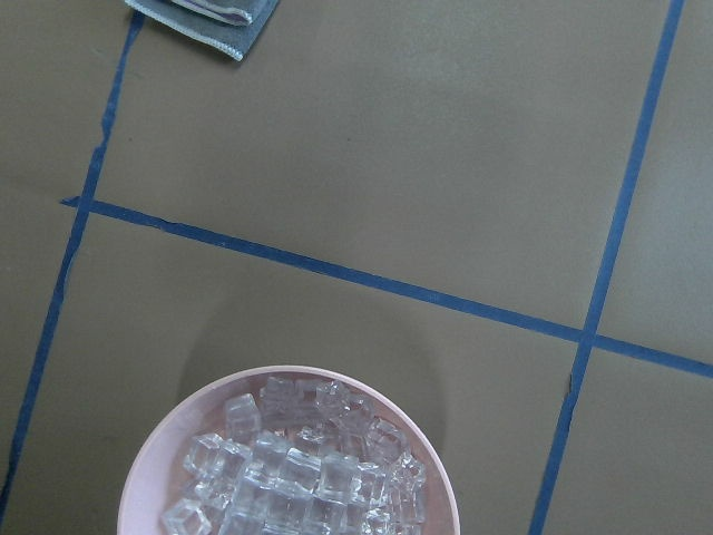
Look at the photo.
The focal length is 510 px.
Query: Report the depth value at the surface at (402, 172). Round it.
Result: approx. 40 cm
Query: How much distance lies between the surface at (154, 332) and the surface at (81, 424), point to point? Round it.
Result: approx. 9 cm
Query: What's the camera's distance to the surface at (526, 474)? Round it.
Result: approx. 40 cm
Query: What's the distance from my viewpoint to the surface at (81, 424)? Round it.
Result: approx. 40 cm
Query: what is distance of the surface at (154, 332) to the camera
Round it.
Result: approx. 40 cm
Query: At what distance from the camera does the surface at (585, 326) appear? Round it.
Result: approx. 40 cm
Query: How far off is the surface at (472, 236) from whoever took this picture? Round it.
Result: approx. 40 cm
Query: Tell me the distance from the viewpoint to the surface at (579, 387). Round it.
Result: approx. 40 cm
